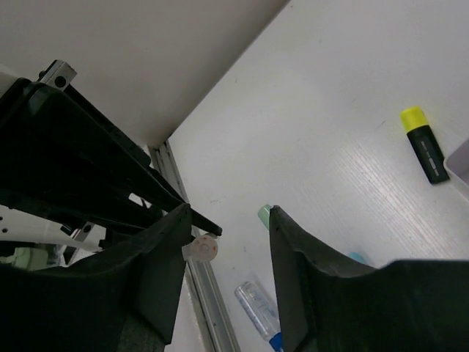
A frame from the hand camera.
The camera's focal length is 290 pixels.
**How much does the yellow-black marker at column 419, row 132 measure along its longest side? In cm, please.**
10.4

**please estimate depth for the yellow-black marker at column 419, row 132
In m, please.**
0.364

